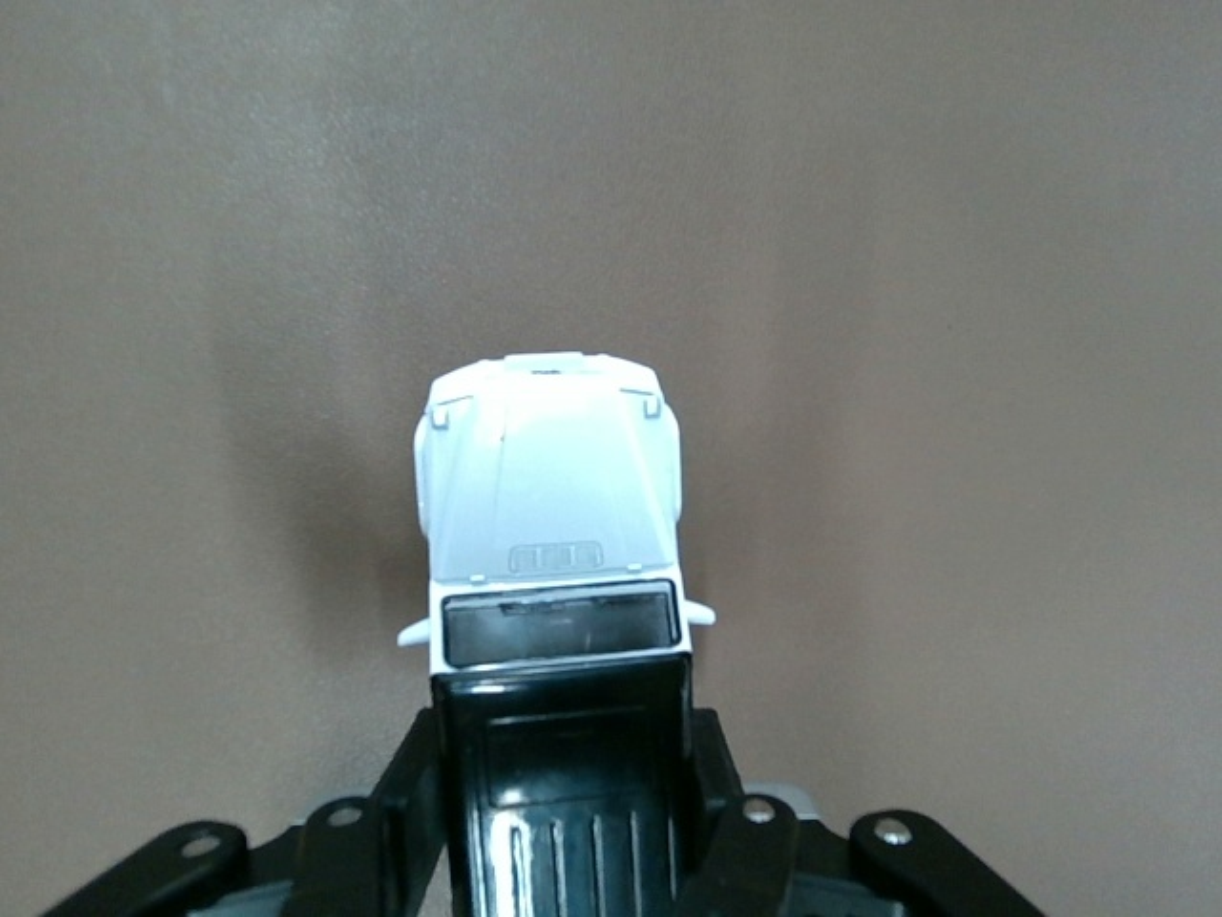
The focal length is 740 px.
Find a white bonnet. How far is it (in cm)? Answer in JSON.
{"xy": [554, 503], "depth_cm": 13.1}
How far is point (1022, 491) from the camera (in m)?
0.191
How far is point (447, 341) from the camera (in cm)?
16.0
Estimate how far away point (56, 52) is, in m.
0.141
